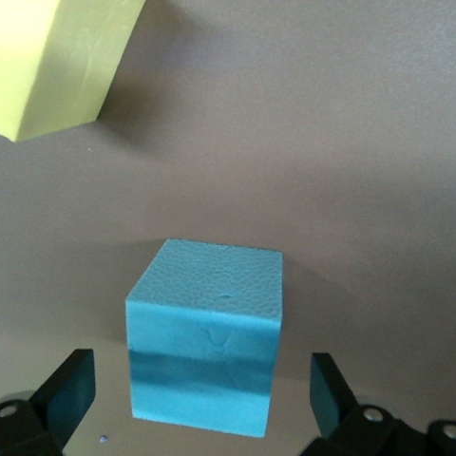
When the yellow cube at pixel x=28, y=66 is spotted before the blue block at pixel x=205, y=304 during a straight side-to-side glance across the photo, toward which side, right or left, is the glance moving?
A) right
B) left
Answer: A)
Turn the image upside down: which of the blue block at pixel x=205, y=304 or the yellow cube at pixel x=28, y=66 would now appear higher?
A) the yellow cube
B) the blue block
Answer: B)
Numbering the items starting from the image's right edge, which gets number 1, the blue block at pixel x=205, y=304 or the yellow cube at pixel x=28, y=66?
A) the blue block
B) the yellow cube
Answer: A)
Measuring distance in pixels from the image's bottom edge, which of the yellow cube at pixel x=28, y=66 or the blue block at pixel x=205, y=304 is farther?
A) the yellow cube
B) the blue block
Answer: A)
